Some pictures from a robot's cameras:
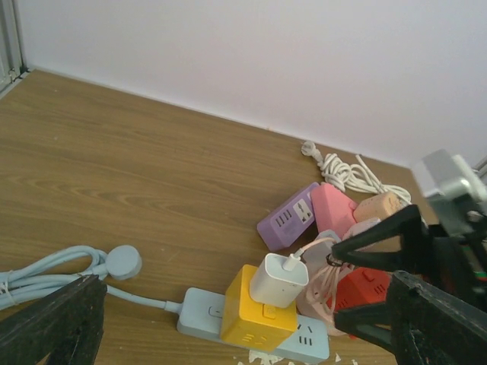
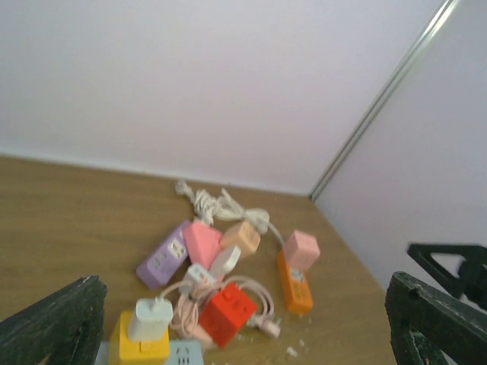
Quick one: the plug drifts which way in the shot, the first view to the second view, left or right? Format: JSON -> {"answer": "left"}
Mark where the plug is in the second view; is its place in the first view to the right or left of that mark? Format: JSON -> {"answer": "right"}
